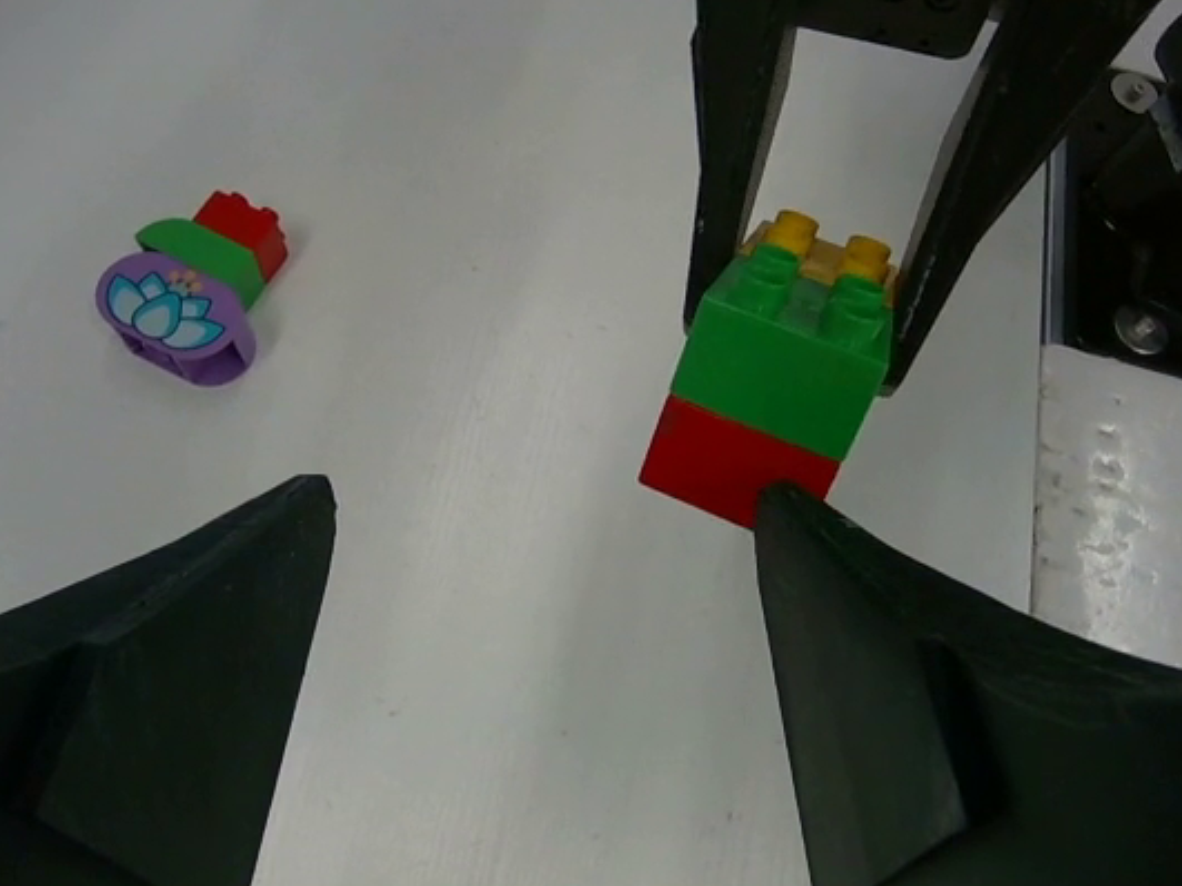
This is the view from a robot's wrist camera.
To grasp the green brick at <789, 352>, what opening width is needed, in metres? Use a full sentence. Edge to edge, the green brick at <789, 352> spans 0.030 metres.
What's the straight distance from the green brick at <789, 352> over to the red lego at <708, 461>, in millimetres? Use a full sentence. The distance of the green brick at <789, 352> from the red lego at <708, 461> is about 24 millimetres.
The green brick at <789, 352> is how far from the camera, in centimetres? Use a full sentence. Seen from the camera, the green brick at <789, 352> lies at a depth of 13.9 centimetres.
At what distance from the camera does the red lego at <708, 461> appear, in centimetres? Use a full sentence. The distance between the lens and the red lego at <708, 461> is 15.0 centimetres.
